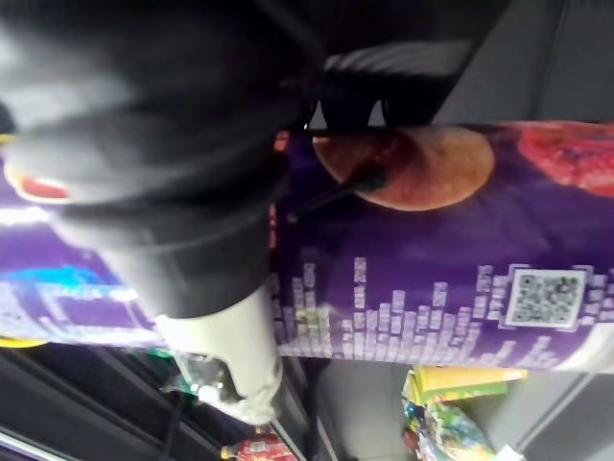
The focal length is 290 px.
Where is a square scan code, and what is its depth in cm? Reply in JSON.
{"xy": [547, 299], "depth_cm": 7.3}
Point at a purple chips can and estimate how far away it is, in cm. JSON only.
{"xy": [432, 241], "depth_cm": 7.4}
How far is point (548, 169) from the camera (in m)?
0.074
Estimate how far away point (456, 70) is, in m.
0.071
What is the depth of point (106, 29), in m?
0.036
